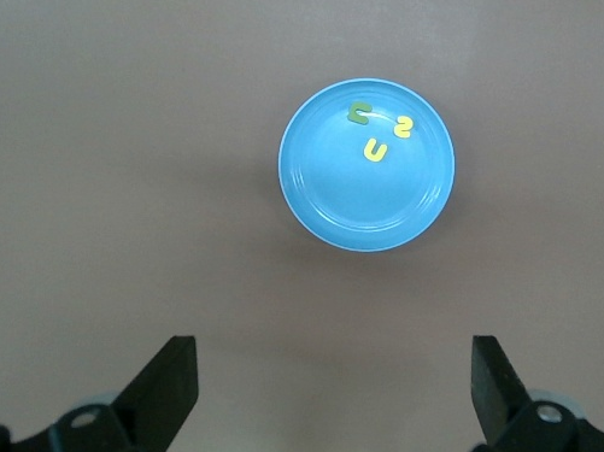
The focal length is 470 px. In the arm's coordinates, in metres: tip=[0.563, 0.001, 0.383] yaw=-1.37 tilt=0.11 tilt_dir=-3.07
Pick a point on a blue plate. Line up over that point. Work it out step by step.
Blue plate: pixel (365, 154)
Spot straight below the gripper: (360, 158)
Offset right in the picture ≈ 0.006 m
Offset up in the picture ≈ 0.003 m
Picture right, in the arm's axes = (cos(yaw), sin(yaw)) = (cos(-1.37), sin(-1.37)) = (0.199, -0.980)
Picture up, in the arm's axes = (-sin(yaw), cos(yaw)) = (0.980, 0.199)
Move = offset right × picture right + offset up × picture up = 0.006 × (0.199, -0.980) + 0.003 × (0.980, 0.199) = (0.004, -0.005) m
New position = tip + move = (0.563, 0.001) + (0.004, -0.005) = (0.567, -0.004) m
Distance to move = √(0.004² + (-0.005)²) = 0.006 m
Lined up already (within 0.02 m)? 0.006 < 0.02, so yes
